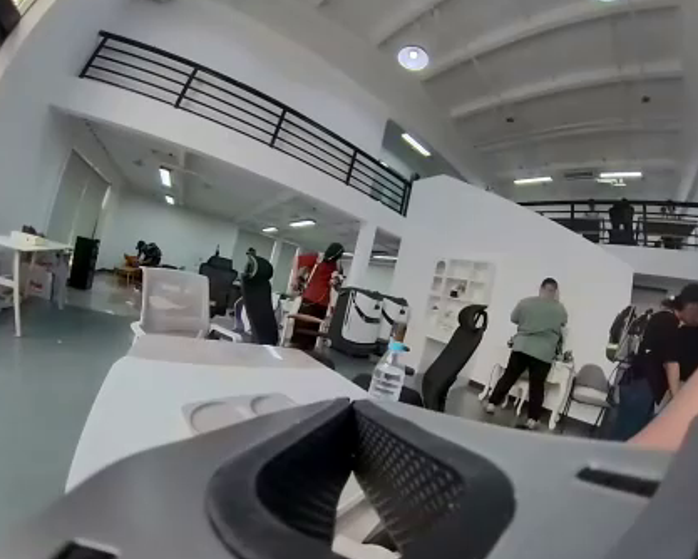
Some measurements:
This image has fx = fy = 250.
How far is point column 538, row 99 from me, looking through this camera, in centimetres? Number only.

425

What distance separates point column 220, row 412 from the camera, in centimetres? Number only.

33

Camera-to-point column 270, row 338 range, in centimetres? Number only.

153

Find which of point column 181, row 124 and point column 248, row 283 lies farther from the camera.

point column 181, row 124

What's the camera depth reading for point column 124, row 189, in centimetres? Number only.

443

